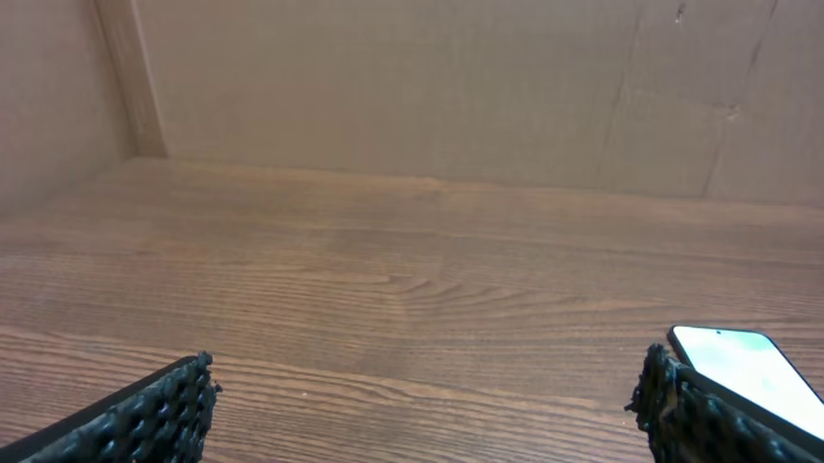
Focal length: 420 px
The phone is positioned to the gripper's right.
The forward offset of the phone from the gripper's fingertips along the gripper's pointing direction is 17.1 cm.
